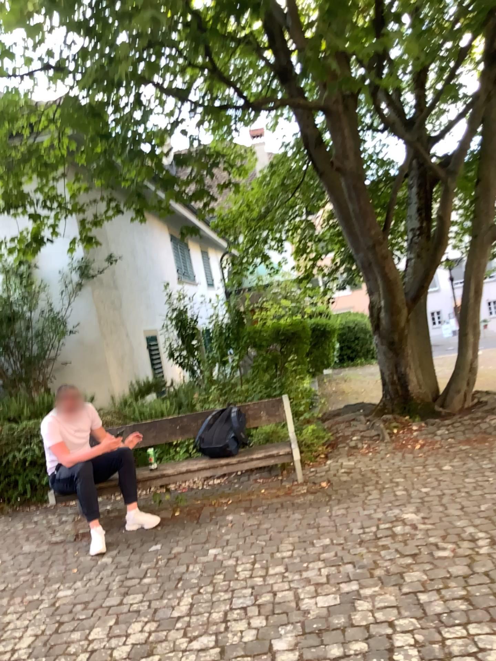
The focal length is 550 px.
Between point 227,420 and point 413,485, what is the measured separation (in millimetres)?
1575

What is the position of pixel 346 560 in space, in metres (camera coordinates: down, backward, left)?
(1.35, -3.12, -0.56)

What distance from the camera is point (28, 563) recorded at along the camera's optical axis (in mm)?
3967

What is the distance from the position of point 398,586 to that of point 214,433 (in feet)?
7.15

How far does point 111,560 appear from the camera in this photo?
3725 millimetres

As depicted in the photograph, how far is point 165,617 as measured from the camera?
279cm

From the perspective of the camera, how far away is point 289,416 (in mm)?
4688

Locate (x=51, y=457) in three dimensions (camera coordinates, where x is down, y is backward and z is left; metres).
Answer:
(1.00, -4.12, 1.46)

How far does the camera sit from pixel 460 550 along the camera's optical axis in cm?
303

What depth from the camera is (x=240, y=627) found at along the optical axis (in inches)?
101

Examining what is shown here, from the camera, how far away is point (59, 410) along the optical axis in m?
4.15

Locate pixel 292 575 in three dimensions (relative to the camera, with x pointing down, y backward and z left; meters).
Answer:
(1.39, -3.02, -0.25)

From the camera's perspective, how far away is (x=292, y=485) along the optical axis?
4.84 metres

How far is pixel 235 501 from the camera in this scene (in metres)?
4.70

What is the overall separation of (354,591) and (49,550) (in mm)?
2529
